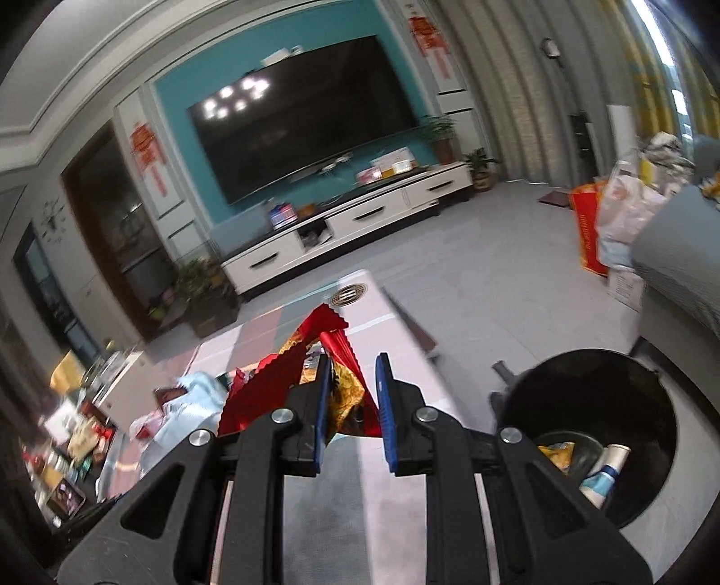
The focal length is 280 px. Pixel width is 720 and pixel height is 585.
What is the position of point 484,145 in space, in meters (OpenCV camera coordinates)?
(1.209, -1.399, 2.157)

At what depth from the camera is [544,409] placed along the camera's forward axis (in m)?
0.268

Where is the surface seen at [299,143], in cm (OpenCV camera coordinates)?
(-44.4, -115.0, 188.9)

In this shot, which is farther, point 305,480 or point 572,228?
point 572,228

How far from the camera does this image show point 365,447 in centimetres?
27.5

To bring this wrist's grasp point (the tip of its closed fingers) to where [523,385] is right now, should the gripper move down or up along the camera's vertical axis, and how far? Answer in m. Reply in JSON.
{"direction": "down", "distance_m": 0.067}

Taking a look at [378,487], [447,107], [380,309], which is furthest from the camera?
[447,107]

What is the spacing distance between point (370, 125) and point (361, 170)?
390 mm

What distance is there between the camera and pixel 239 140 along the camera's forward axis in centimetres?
177.9

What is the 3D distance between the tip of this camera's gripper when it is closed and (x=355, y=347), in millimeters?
315

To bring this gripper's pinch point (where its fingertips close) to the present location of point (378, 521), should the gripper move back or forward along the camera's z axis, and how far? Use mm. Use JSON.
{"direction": "forward", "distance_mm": 65}

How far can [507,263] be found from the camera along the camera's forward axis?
1178 millimetres

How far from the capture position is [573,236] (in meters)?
1.115

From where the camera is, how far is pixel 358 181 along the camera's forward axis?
2.109 m

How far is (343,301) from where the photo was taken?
1.921 ft

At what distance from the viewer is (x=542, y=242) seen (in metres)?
1.195

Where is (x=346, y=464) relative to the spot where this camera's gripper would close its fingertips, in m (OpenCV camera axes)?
(-0.013, 0.152, 0.135)

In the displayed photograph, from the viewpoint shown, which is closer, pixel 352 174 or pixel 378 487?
pixel 378 487

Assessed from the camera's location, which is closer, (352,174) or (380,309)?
(380,309)

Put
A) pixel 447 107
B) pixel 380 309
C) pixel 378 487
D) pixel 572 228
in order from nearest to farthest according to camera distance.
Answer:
pixel 378 487, pixel 380 309, pixel 572 228, pixel 447 107

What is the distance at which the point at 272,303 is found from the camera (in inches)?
72.74

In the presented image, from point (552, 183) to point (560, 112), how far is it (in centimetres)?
65.1

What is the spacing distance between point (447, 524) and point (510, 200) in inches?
88.10

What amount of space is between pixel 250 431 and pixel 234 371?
506mm

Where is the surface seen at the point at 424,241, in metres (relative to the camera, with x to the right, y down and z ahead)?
(0.432, -0.333, 1.739)

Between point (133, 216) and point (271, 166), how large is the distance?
1.860m

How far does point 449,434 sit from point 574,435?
404 millimetres
